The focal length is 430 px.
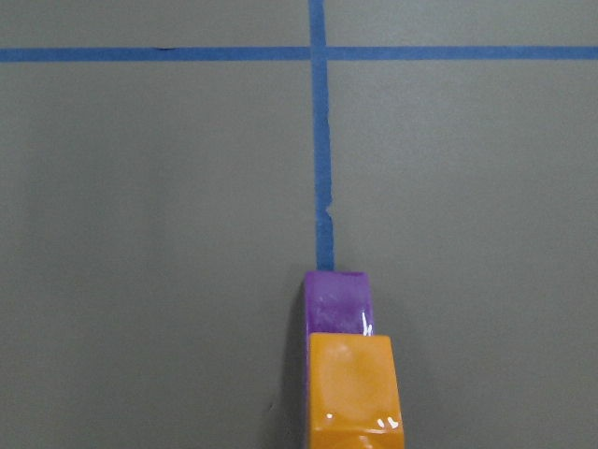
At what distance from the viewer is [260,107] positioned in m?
0.261

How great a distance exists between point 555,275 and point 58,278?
0.879 feet

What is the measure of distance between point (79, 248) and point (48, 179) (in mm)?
46

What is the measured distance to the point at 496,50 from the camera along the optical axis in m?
0.277

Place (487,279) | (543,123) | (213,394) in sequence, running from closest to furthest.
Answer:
1. (213,394)
2. (487,279)
3. (543,123)

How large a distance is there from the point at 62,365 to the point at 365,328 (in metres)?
0.152

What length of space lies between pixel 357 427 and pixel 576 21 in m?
0.296

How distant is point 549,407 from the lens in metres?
0.217

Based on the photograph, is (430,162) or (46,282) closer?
(46,282)

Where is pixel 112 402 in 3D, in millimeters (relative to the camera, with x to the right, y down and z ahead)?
(-92, 88, 212)

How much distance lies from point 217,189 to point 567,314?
0.664 feet

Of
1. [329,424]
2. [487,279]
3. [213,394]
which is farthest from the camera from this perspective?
[487,279]

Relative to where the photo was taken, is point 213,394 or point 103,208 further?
point 103,208

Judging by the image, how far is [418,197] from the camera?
0.811 feet

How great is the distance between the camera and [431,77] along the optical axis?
0.886ft

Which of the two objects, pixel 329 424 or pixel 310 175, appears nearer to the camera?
pixel 329 424

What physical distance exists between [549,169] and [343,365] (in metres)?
0.180

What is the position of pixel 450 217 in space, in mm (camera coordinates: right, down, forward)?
(85, -3, 244)

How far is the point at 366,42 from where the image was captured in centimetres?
27.6

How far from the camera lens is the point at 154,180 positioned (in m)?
0.246

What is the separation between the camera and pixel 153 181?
0.805 ft

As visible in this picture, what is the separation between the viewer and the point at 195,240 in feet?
0.776

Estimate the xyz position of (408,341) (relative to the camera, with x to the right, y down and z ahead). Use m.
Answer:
(0.056, 0.062, 0.224)
